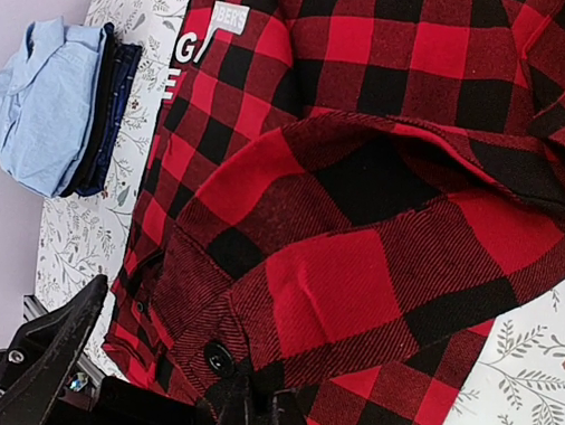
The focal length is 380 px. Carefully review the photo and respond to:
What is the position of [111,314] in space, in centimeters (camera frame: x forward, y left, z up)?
(45.3, 22.2, -13.7)

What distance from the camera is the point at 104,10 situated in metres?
0.540

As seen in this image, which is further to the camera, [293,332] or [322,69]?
[322,69]

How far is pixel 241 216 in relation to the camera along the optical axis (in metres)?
0.125

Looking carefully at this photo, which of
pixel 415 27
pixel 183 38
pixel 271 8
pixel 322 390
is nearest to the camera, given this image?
pixel 415 27

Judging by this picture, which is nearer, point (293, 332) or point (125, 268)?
point (293, 332)

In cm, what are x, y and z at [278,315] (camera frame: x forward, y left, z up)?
(9.2, 0.1, -2.6)

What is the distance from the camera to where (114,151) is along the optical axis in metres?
0.468

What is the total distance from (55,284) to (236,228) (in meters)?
0.585

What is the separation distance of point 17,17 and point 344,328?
767mm

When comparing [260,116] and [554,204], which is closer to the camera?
[554,204]

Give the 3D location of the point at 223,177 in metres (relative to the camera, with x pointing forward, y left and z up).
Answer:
(0.127, 0.020, 0.012)

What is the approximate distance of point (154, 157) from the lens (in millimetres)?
399

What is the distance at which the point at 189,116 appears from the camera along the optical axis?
0.370 meters

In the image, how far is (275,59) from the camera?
0.965ft

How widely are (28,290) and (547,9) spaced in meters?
0.898

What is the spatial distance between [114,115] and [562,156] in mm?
483

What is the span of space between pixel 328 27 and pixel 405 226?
0.239 m

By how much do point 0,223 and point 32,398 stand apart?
2.221 ft

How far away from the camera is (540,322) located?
0.198 m

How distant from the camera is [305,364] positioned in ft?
0.285

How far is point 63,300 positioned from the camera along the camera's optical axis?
0.540m

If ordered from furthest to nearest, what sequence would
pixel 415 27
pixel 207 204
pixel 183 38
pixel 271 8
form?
1. pixel 183 38
2. pixel 271 8
3. pixel 415 27
4. pixel 207 204
